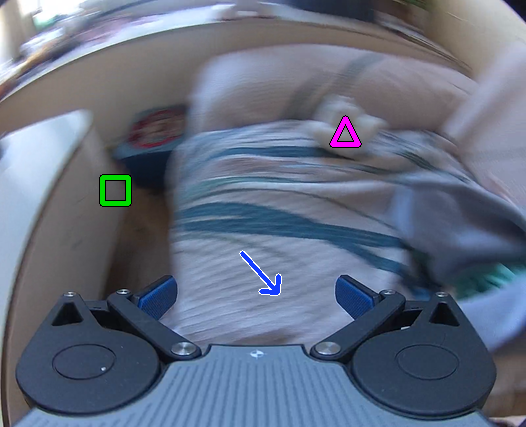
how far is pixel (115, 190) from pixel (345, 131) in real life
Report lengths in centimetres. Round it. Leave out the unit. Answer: 51
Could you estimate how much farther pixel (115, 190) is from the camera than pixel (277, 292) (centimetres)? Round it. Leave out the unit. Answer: 27
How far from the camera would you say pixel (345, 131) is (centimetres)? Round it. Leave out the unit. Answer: 35
